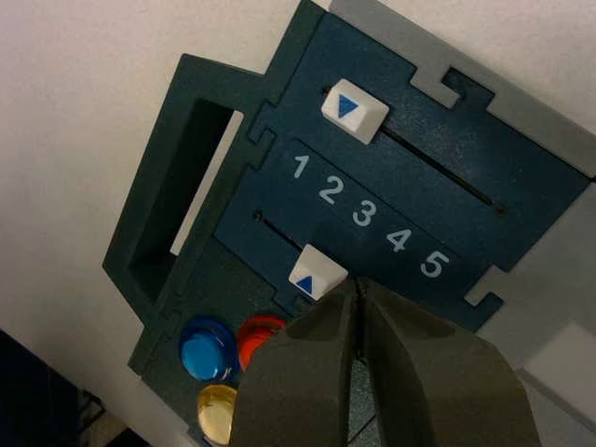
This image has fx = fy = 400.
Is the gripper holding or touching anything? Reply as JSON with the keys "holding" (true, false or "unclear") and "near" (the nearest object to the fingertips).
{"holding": "unclear", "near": "white slider knob"}
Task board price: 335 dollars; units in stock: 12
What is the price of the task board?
335 dollars
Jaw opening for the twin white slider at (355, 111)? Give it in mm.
approx. 20 millimeters
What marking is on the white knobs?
A blue triangle
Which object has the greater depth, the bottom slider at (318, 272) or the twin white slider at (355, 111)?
the bottom slider
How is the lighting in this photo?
The lighting is fairly dim and uneven, with shadowy areas on the board and a darker lower left corner.
